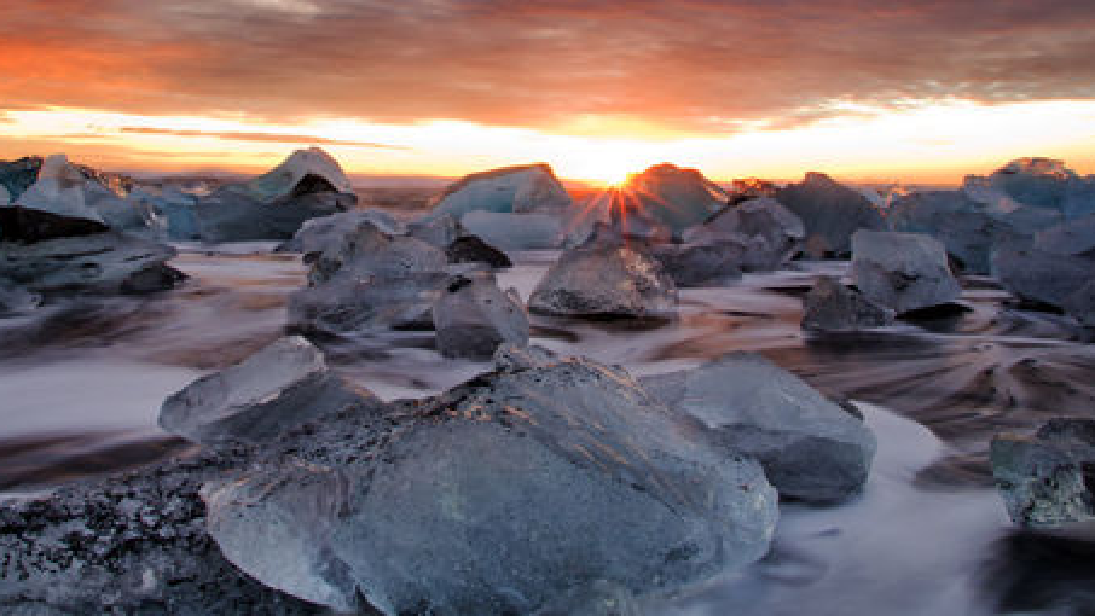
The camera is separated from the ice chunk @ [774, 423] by 305.5 cm.
